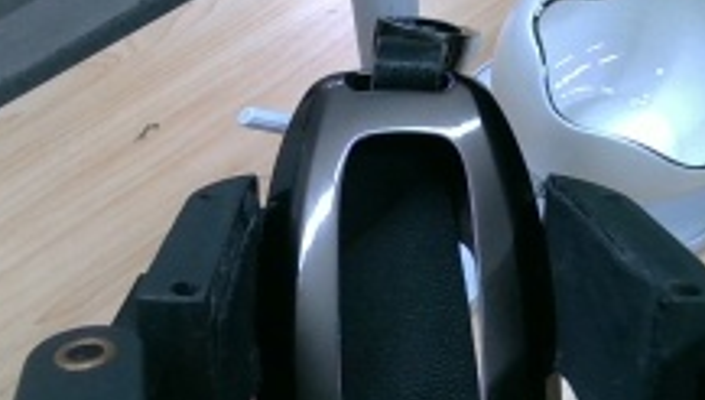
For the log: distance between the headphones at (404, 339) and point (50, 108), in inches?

About 18.1 in

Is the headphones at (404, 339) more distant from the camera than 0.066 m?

Yes

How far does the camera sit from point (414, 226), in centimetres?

About 10.0 cm

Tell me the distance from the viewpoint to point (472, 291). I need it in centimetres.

About 9.5 cm

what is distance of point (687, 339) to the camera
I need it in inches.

About 2.9 in

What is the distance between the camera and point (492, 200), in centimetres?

About 9.9 cm

